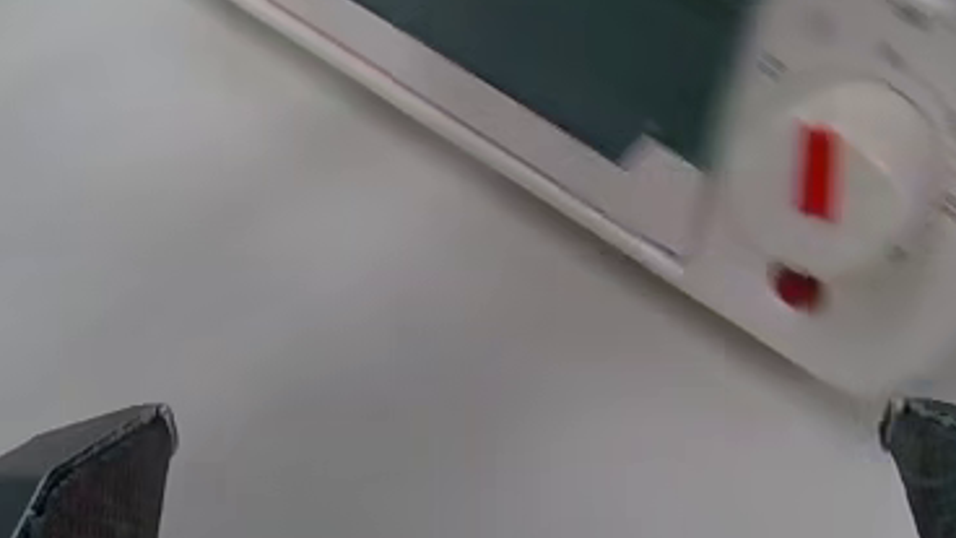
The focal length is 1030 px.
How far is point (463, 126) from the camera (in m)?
0.291
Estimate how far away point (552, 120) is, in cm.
26.5
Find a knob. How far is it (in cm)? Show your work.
Position in the image: (814, 175)
Edges: (747, 235), (930, 127)
Span in the image = sqrt((930 - 747)**2 + (235 - 127)**2) = 212 px
True span ~ 4.1 cm
Distance = focal length * true span / span in the image = 1030 * 4.1 / 212 = 19.9 cm
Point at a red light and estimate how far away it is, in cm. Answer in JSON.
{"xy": [796, 289], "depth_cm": 23.3}
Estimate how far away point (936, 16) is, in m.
0.171
